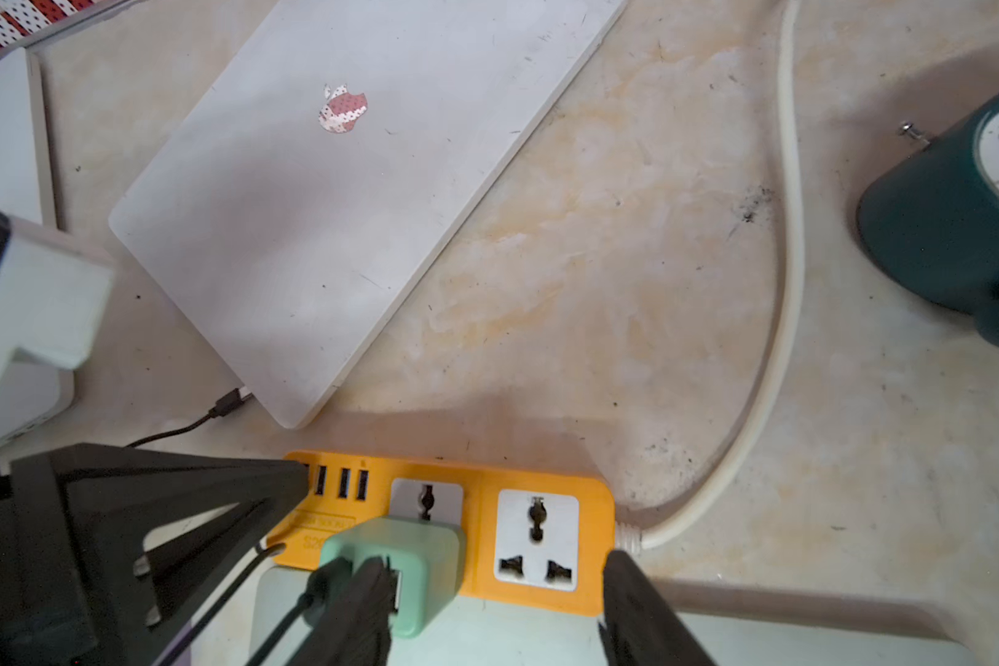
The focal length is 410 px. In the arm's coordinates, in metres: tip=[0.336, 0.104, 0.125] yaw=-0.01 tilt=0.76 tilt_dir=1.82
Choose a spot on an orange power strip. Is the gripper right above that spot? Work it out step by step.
Orange power strip: at (478, 503)
Where the gripper would land: (538, 541)
Error right in the image ≈ -0.025 m
Error up in the image ≈ 0.014 m
Image right, in the arm's axes = (cos(yaw), sin(yaw)) = (cos(-0.01), sin(-0.01)) = (1.000, -0.010)
Image up, in the arm's axes = (-sin(yaw), cos(yaw)) = (0.010, 1.000)
Move = error right × image right + error up × image up = -0.025 × (1.000, -0.010) + 0.014 × (0.010, 1.000) = (-0.025, 0.014) m
Target = tip + move = (0.336, 0.104) + (-0.025, 0.014) = (0.311, 0.118) m
Length of the move = √((-0.025)² + 0.014²) = 0.029 m
Lined up (within 0.02 m)? 0.029 ≥ 0.02, so no
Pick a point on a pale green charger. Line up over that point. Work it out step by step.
Pale green charger: at (407, 547)
Where the gripper would land: (538, 541)
Error right in the image ≈ -0.038 m
Error up in the image ≈ 0.003 m
Image right, in the arm's axes = (cos(yaw), sin(yaw)) = (cos(-0.01), sin(-0.01)) = (1.000, -0.010)
Image up, in the arm's axes = (-sin(yaw), cos(yaw)) = (0.010, 1.000)
Move = error right × image right + error up × image up = -0.038 × (1.000, -0.010) + 0.003 × (0.010, 1.000) = (-0.038, 0.003) m
Target = tip + move = (0.336, 0.104) + (-0.038, 0.003) = (0.298, 0.107) m
Length of the move = √((-0.038)² + 0.003²) = 0.038 m
Lined up before moving (within 0.02 m)? 0.038 ≥ 0.02, so no
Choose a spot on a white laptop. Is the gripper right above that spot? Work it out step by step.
White laptop: at (344, 215)
Where the gripper would land: (538, 541)
Error right in the image ≈ -0.111 m
Error up in the image ≈ 0.161 m
Image right, in the arm's axes = (cos(yaw), sin(yaw)) = (cos(-0.01), sin(-0.01)) = (1.000, -0.010)
Image up, in the arm's axes = (-sin(yaw), cos(yaw)) = (0.010, 1.000)
Move = error right × image right + error up × image up = -0.111 × (1.000, -0.010) + 0.161 × (0.010, 1.000) = (-0.109, 0.162) m
Target = tip + move = (0.336, 0.104) + (-0.109, 0.162) = (0.227, 0.266) m
Length of the move = √((-0.109)² + 0.162²) = 0.195 m
Lined up (within 0.02 m)? 0.195 ≥ 0.02, so no
